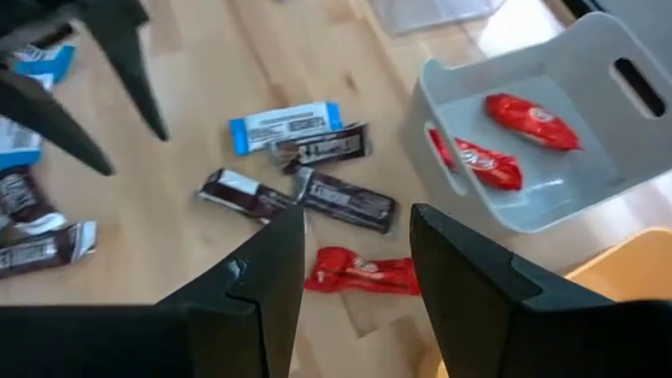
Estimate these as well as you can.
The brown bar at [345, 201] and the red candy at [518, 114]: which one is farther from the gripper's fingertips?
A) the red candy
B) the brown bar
A) the red candy

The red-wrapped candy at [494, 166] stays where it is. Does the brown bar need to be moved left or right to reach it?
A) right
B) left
A) right

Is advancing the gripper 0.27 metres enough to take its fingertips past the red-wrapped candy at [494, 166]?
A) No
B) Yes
B) Yes

